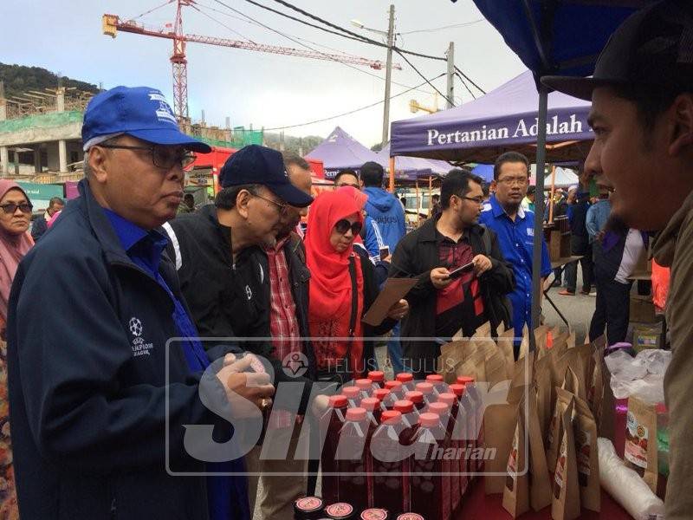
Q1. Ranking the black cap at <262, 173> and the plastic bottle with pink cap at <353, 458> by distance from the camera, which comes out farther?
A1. The black cap.

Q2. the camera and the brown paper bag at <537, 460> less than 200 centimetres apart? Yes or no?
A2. Yes.

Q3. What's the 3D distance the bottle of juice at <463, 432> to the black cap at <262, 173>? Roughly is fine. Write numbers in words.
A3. Eighty centimetres.

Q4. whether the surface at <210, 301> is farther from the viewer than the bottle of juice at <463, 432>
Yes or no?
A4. Yes.

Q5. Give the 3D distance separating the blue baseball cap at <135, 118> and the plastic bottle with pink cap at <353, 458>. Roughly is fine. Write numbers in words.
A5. Sixty-nine centimetres.

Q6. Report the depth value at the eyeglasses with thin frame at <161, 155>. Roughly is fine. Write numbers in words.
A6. One hundred fifteen centimetres.

